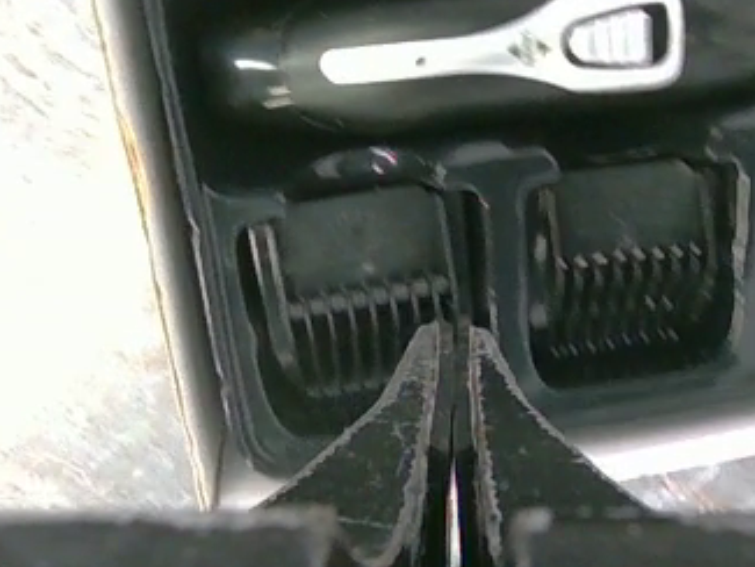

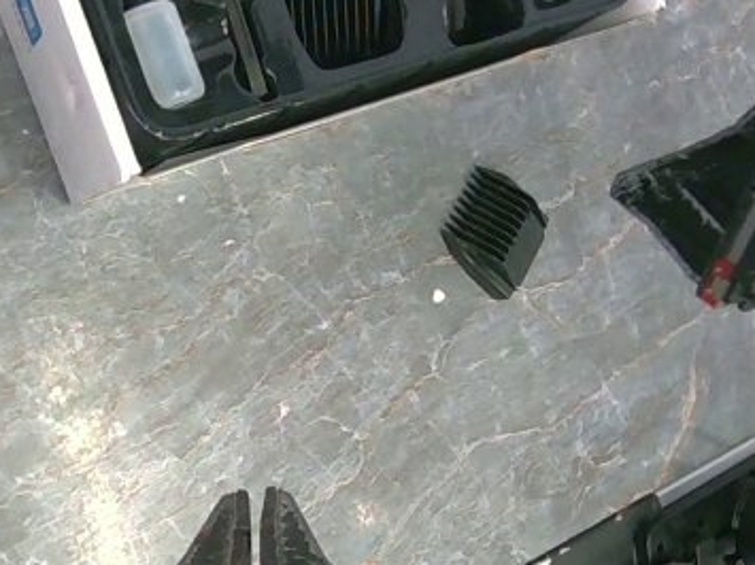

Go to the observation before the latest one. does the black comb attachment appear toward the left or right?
right
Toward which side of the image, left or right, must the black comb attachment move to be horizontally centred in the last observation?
left
